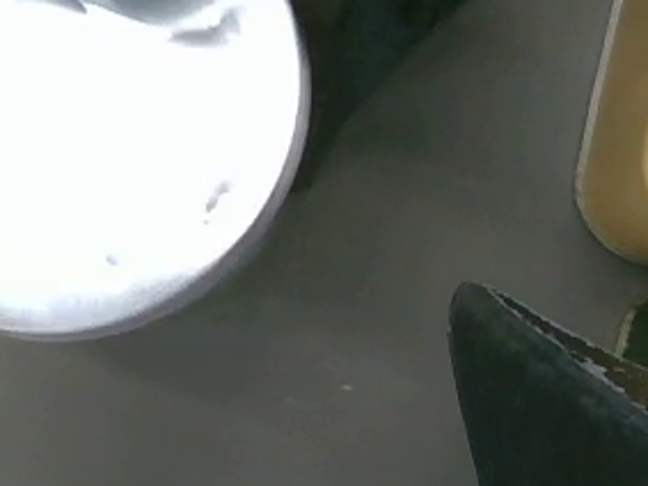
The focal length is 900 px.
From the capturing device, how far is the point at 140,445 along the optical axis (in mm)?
235

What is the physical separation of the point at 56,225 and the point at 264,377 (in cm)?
11.1

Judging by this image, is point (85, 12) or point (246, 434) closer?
point (85, 12)

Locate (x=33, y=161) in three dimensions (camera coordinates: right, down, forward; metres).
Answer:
(-0.046, -0.013, 0.137)

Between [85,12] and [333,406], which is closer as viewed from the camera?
[85,12]

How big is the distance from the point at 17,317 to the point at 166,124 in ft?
0.124

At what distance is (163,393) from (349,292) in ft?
0.182

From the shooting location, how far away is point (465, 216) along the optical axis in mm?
242

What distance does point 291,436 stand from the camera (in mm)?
237

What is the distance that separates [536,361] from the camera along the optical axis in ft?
0.393

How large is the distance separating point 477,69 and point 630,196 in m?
0.056

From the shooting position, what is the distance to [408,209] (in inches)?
9.49

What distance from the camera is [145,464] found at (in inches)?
9.24

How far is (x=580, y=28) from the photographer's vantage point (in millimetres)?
246

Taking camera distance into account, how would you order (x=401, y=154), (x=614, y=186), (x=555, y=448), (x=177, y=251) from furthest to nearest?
(x=401, y=154), (x=614, y=186), (x=177, y=251), (x=555, y=448)

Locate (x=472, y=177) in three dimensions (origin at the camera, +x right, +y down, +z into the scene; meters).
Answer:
(0.038, -0.017, 0.242)

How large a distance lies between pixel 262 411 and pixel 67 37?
12.6 cm

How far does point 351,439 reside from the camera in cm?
23.8

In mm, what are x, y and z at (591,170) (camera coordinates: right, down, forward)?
(67, -19, 237)

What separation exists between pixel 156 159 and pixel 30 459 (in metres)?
0.128

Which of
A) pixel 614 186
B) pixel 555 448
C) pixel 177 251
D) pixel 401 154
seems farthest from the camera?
pixel 401 154

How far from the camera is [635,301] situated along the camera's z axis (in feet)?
0.798

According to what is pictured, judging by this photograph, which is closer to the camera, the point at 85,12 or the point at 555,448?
the point at 555,448
